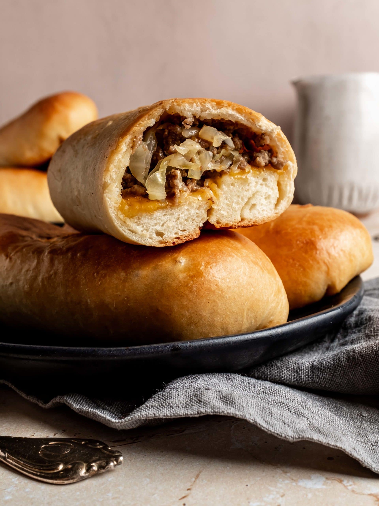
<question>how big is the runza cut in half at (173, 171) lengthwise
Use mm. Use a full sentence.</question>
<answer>The span of the runza cut in half at (173, 171) along its longest direction is 95 mm.</answer>
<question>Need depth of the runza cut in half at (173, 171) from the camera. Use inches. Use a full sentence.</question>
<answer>The z-distance from the camera to the runza cut in half at (173, 171) is 11.6 in.</answer>
